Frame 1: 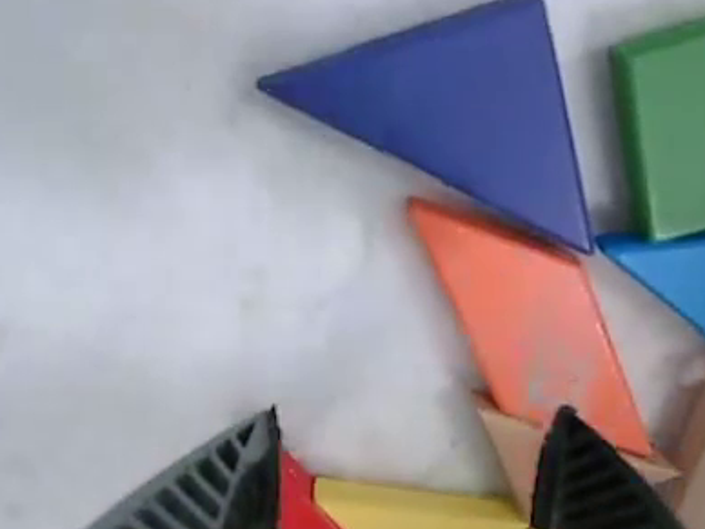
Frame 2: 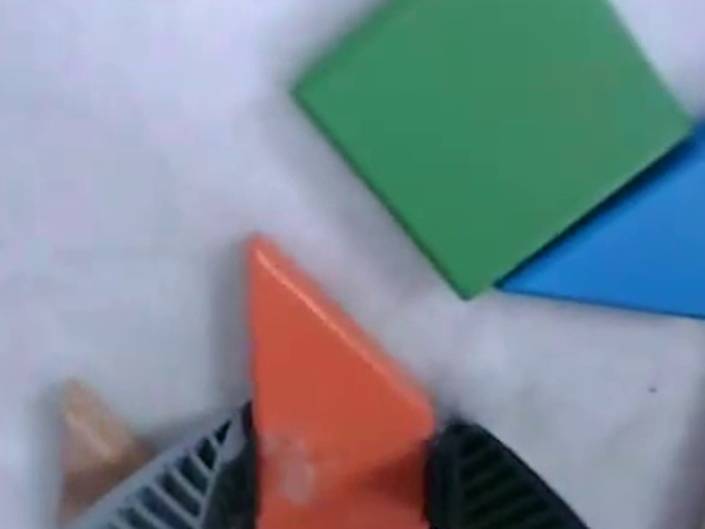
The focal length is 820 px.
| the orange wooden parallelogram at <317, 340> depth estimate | 4.2 inches |
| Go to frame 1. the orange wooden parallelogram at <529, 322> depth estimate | 6.3 inches |
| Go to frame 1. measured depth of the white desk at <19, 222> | 6.2 inches |
